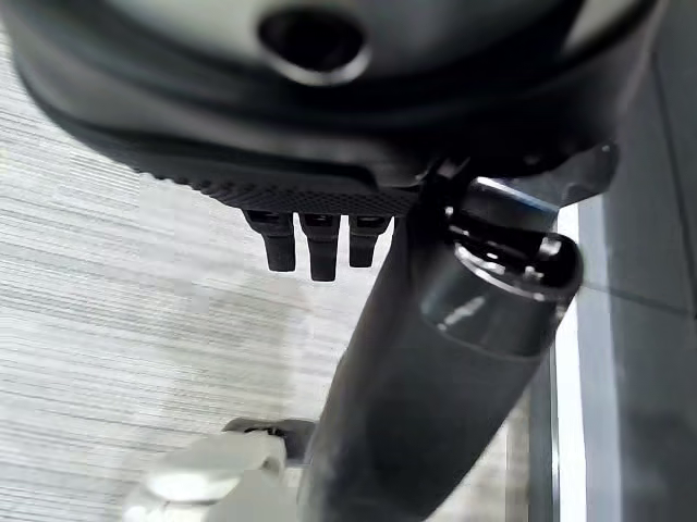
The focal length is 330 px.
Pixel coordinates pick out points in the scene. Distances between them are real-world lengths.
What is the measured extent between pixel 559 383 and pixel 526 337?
0.64 meters

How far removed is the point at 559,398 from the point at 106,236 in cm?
82.5

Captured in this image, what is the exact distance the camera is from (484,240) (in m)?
0.07

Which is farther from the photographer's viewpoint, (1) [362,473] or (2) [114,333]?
(2) [114,333]

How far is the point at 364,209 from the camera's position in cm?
8.1

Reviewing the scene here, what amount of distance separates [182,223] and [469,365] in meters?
0.64

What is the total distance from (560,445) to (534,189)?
2.189ft

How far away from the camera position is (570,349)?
572mm

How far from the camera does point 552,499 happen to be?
0.57 m

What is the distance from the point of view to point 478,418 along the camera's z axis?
0.07 metres

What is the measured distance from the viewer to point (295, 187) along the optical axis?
2.82 inches

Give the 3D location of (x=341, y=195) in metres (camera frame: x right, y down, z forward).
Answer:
(-0.005, -0.018, 0.075)

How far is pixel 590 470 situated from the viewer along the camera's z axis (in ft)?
1.66

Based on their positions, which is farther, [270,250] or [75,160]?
[75,160]

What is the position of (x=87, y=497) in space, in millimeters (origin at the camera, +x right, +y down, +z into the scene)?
(-395, 318, 470)

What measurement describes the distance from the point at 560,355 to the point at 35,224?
913mm

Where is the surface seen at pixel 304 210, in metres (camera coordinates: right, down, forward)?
(-0.016, -0.017, 0.089)

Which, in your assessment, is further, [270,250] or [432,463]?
[270,250]

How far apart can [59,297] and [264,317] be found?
0.31m

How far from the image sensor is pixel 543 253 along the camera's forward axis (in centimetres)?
6.6

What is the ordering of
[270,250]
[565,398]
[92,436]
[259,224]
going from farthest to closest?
[565,398]
[92,436]
[270,250]
[259,224]

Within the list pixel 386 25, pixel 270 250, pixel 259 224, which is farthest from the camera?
pixel 270 250

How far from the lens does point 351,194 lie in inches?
2.87
